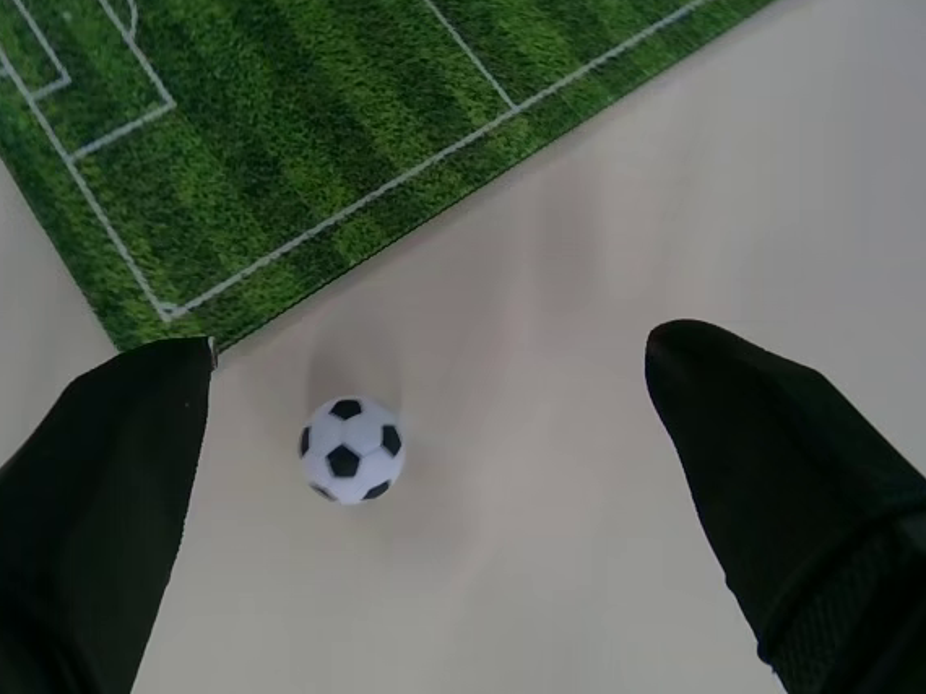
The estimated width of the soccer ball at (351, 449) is 20 millimetres.
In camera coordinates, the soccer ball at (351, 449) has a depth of 127 millimetres.
